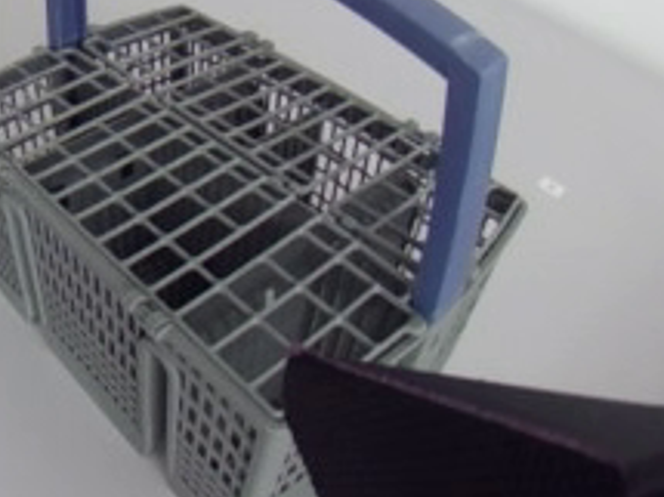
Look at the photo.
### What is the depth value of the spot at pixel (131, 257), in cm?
22.4 centimetres

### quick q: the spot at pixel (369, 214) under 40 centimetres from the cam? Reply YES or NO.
YES

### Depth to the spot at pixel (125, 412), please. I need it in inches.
11.4 inches

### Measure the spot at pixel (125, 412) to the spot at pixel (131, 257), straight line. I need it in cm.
9.7 centimetres

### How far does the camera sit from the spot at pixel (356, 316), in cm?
22.5 centimetres

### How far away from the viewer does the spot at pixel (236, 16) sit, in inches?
24.1 inches

